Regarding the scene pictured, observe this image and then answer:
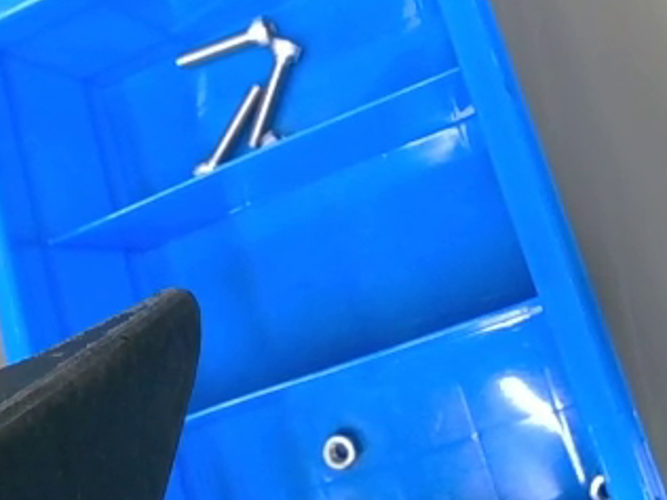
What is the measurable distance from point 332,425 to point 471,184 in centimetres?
11.4

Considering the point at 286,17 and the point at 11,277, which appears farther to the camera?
the point at 286,17

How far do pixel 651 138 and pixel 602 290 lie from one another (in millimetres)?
62

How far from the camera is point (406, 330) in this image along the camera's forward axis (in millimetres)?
338

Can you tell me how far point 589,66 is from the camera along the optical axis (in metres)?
0.314

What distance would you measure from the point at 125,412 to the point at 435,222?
0.223 meters

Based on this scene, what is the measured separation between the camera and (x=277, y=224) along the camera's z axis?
0.363 meters

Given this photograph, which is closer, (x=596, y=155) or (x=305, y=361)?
(x=596, y=155)

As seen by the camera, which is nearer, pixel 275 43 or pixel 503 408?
pixel 503 408

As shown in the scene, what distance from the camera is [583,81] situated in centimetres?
31.5

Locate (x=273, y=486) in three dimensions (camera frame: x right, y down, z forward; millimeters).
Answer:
(-24, 98, 358)

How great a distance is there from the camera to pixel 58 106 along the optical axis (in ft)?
1.207

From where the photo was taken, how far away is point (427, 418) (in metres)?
0.331

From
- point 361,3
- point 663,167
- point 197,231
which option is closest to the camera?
point 663,167

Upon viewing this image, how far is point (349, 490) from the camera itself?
0.344m

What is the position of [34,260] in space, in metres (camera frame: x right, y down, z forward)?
(-0.109, 0.003, 0.328)

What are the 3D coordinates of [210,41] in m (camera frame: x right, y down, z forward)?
(-0.055, -0.095, 0.380)

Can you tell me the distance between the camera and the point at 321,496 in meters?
0.349

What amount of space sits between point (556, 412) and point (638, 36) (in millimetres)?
150

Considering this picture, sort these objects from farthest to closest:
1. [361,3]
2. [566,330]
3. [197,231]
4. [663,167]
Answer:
[197,231], [361,3], [663,167], [566,330]

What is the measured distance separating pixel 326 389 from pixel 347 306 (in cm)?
3.5

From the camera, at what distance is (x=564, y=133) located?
31.7cm

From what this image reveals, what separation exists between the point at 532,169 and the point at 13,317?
192 millimetres
